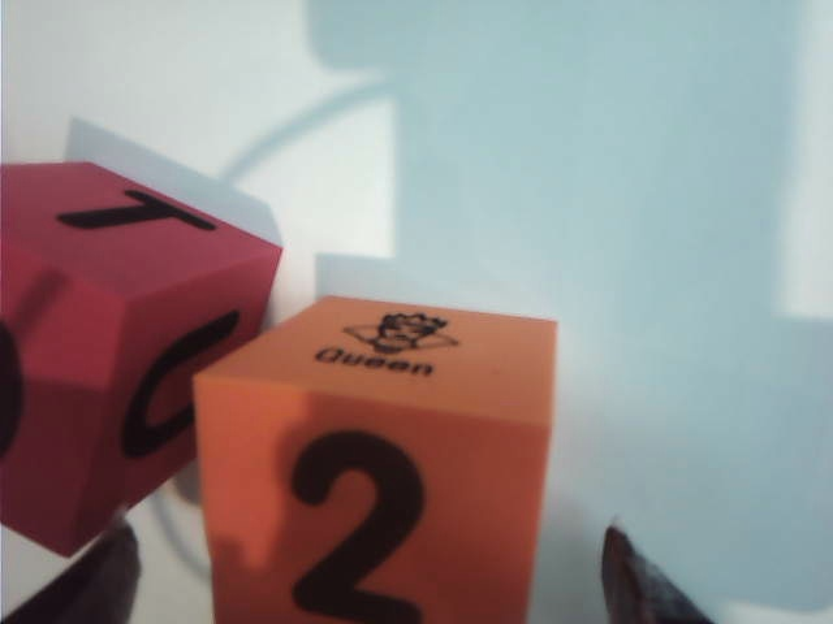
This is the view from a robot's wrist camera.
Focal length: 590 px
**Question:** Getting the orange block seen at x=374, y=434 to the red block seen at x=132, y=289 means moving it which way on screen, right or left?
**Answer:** Left.

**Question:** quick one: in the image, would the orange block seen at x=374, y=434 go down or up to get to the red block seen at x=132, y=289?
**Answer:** Up.

